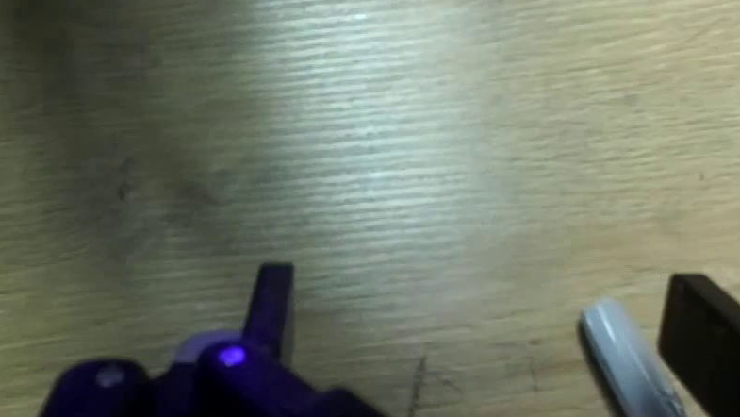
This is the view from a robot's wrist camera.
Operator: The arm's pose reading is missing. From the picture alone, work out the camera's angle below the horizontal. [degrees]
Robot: 74
